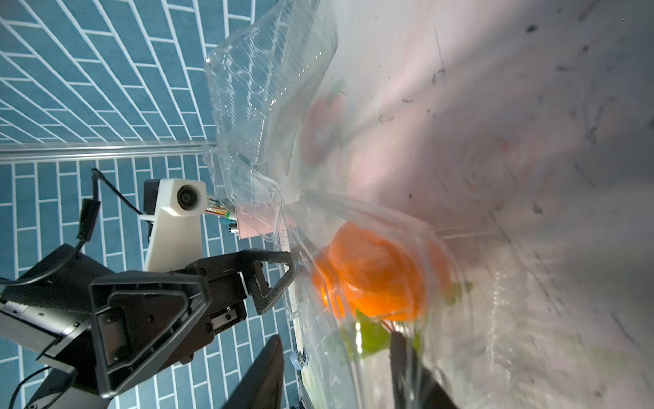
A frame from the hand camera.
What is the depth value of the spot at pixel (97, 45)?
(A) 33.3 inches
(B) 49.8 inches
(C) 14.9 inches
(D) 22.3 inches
C
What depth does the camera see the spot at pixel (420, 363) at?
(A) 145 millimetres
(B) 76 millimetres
B
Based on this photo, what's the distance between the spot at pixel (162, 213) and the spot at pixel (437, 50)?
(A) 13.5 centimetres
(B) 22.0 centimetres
B
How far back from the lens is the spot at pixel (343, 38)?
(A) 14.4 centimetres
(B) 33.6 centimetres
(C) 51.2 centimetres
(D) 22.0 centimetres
D
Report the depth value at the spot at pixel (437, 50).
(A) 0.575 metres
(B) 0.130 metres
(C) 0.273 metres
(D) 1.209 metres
B
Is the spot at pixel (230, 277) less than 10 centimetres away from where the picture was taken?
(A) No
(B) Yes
A
